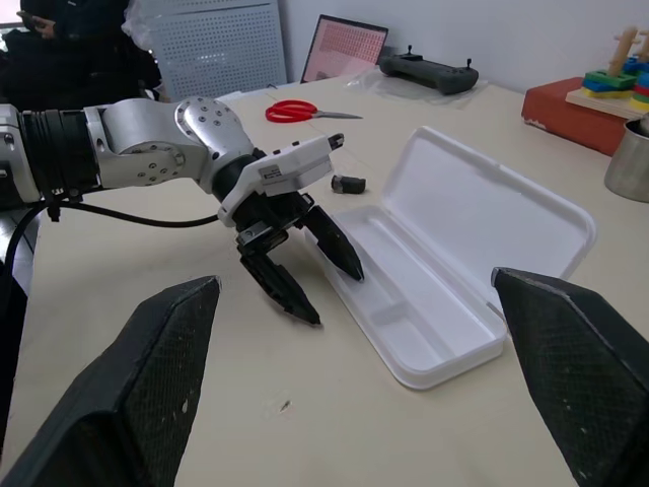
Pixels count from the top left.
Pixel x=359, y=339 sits 285mm from the camera.
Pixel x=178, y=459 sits 74mm from the camera.
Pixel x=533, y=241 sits 273mm from the camera.
